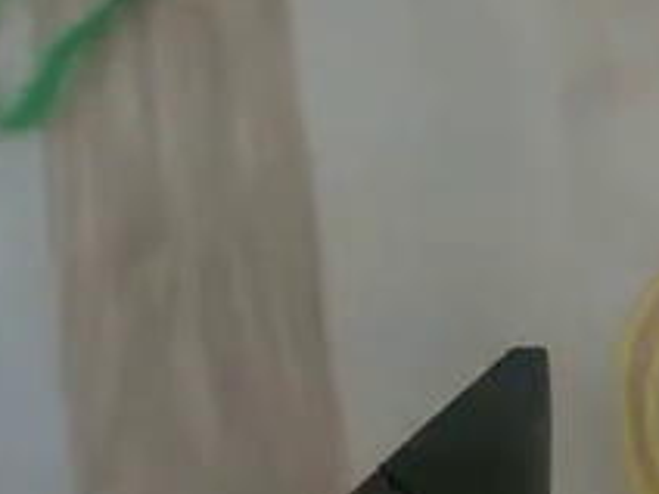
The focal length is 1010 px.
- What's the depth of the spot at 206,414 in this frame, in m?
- 0.175 m.
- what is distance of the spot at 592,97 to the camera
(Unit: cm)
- 15.9 cm.
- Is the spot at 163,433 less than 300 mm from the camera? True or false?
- True.
